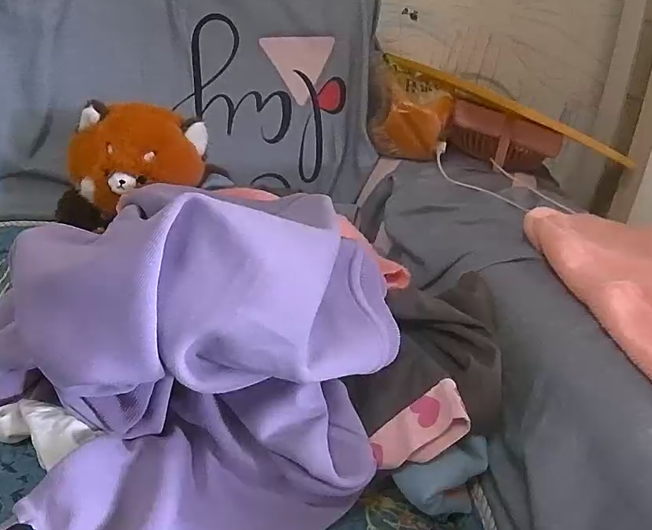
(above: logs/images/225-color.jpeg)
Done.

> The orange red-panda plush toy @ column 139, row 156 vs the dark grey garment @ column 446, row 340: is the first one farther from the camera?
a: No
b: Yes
b
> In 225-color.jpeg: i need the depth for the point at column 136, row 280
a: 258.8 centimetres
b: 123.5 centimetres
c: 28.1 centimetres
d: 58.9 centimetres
c
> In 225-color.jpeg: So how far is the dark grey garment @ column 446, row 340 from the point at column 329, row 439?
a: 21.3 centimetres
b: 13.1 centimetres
b
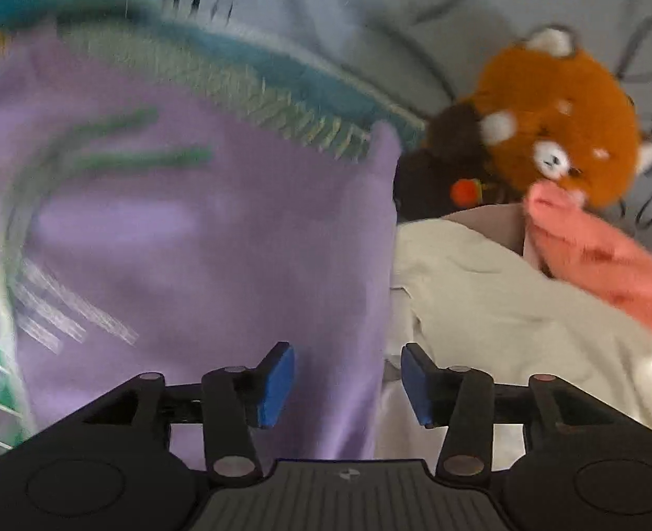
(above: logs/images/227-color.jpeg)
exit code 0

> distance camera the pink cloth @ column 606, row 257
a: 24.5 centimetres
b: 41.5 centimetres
a
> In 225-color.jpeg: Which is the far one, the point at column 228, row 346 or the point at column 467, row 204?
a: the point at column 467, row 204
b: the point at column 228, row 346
a
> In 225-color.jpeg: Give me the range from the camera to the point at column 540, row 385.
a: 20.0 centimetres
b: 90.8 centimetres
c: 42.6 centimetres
c
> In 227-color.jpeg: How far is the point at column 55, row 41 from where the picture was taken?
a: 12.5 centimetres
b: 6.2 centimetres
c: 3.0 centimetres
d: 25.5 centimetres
d
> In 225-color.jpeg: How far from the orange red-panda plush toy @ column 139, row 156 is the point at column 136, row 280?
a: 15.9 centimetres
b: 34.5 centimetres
b
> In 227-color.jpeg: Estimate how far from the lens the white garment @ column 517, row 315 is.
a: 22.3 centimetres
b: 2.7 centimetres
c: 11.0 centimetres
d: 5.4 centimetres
a
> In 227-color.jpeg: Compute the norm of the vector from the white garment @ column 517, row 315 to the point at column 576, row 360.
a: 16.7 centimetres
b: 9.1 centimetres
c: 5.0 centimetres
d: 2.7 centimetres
c
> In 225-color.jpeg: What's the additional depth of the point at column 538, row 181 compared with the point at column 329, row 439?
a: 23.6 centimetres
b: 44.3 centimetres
b
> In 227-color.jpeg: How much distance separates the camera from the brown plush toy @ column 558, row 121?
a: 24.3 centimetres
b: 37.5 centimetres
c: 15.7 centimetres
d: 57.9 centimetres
a
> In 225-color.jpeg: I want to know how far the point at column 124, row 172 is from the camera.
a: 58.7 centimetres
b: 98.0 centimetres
a
